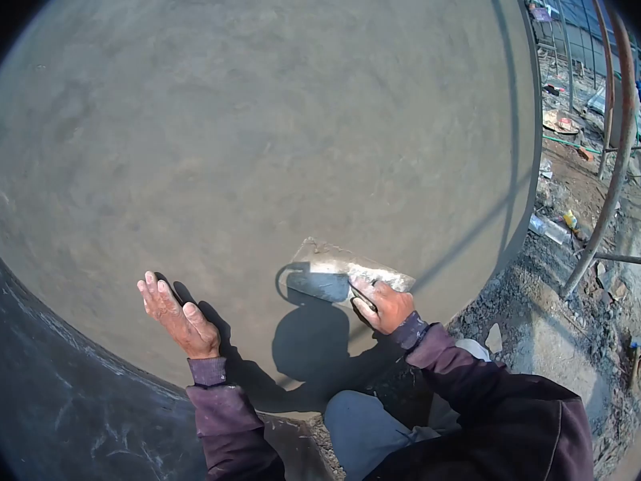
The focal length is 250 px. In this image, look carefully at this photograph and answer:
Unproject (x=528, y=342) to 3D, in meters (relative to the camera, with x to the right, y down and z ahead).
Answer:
(0.741, 0.348, 0.586)

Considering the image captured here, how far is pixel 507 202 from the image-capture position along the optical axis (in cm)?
55.9

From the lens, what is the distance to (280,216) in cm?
30.5

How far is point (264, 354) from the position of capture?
0.439 metres

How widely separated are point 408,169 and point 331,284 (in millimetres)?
222

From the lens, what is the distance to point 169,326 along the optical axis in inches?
10.68

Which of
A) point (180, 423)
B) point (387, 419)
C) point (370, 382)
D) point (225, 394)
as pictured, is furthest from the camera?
point (370, 382)

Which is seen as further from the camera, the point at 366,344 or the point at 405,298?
the point at 366,344

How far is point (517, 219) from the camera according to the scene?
0.657 m

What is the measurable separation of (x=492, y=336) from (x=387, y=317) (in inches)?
24.86

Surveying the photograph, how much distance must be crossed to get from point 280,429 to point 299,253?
2.058 feet

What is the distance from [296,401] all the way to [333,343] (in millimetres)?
303

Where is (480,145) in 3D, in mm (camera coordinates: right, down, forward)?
(314, -195, 390)

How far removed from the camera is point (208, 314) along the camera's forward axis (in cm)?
33.2

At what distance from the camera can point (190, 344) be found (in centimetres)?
28.0

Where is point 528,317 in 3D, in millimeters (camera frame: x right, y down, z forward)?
(769, 268, 635)

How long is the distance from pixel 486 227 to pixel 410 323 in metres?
0.401

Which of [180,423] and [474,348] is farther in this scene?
[474,348]

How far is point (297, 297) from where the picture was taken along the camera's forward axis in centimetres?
39.3

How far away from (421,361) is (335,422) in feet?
1.159

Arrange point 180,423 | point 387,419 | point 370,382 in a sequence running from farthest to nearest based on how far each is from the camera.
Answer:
point 370,382
point 387,419
point 180,423

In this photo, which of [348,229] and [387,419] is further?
[387,419]

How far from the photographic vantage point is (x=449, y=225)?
472mm
